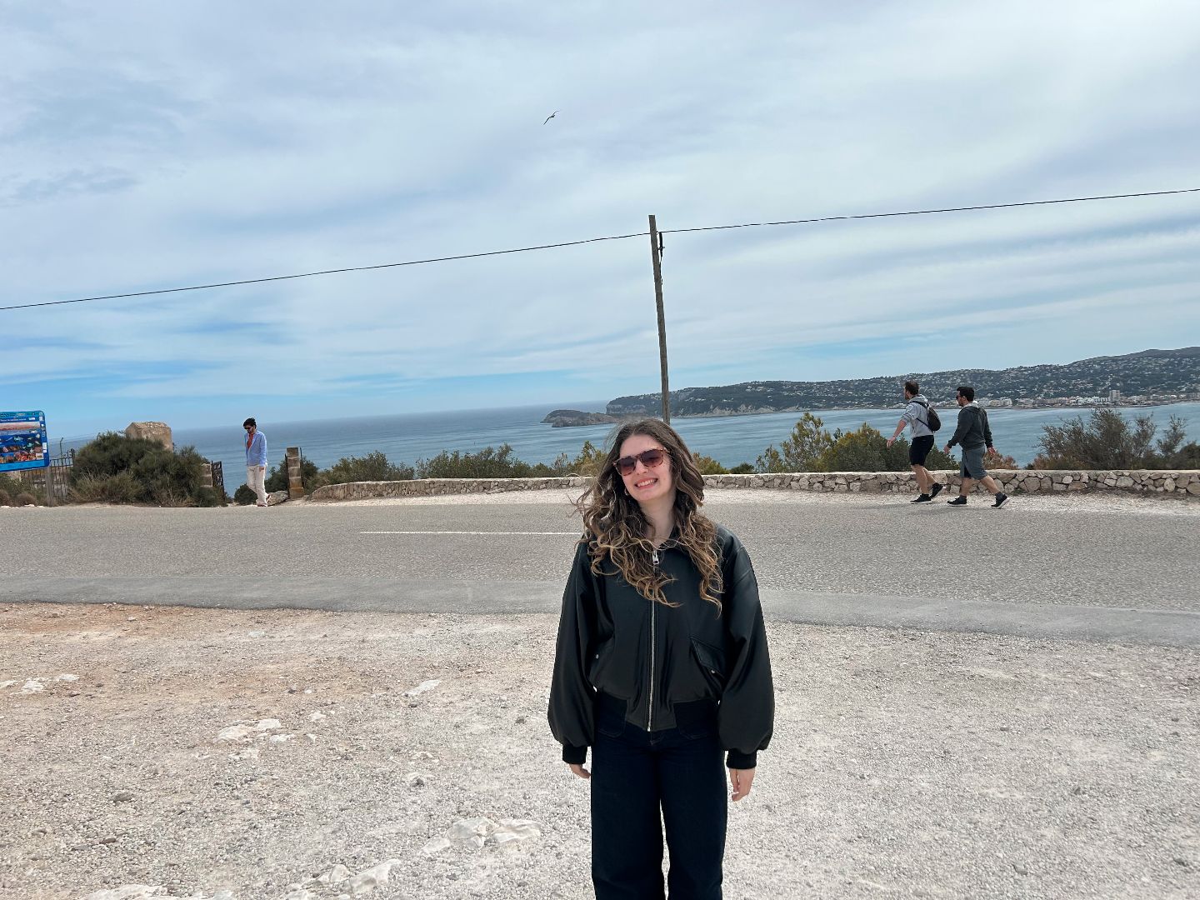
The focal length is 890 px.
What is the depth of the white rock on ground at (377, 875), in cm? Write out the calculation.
Endpoints: (349, 887), (400, 863)
Physical size ~ 20.7 cm
Size in the image = sqrt((400 - 349)**2 + (887 - 863)**2) = 56 px
Distance = focal length * physical size / size in the image = 890 * 20.7 / 56 = 329.0 cm
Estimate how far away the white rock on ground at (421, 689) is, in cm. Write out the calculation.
Endpoints: (403, 694), (439, 680)
Physical size ~ 23.7 cm
Size in the image = sqrt((439 - 403)**2 + (694 - 680)**2) = 39 px
Distance = focal length * physical size / size in the image = 890 * 23.7 / 39 = 540.8 cm
